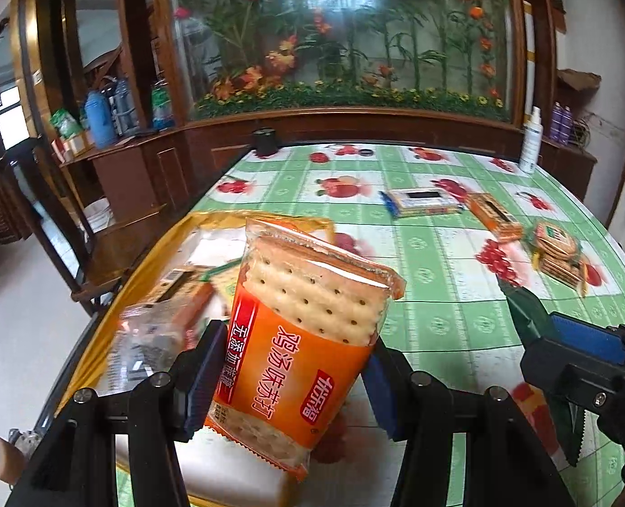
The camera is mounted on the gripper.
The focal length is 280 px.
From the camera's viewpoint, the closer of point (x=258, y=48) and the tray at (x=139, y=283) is the tray at (x=139, y=283).
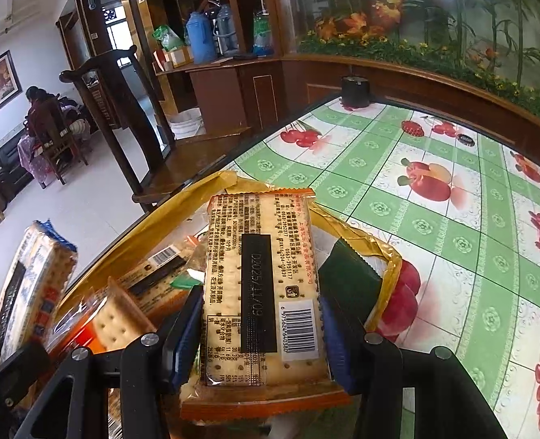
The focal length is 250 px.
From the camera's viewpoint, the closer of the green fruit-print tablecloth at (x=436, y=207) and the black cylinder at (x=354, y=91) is the green fruit-print tablecloth.
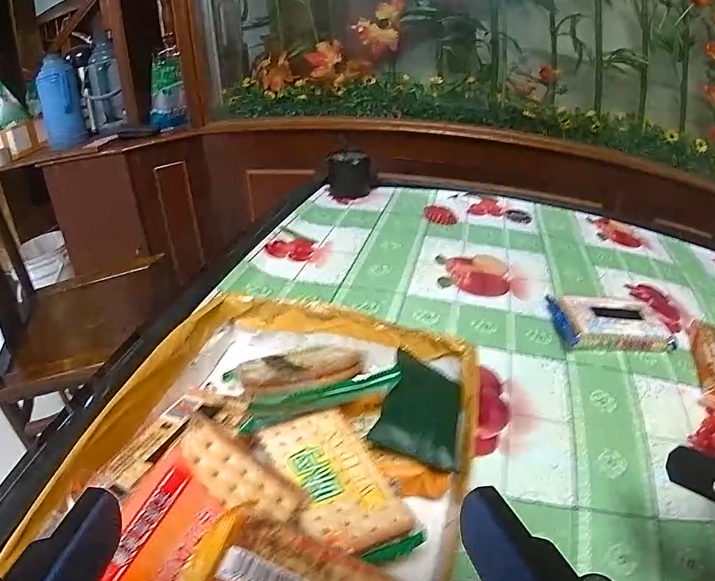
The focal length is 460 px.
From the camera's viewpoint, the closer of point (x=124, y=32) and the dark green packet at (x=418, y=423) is the dark green packet at (x=418, y=423).
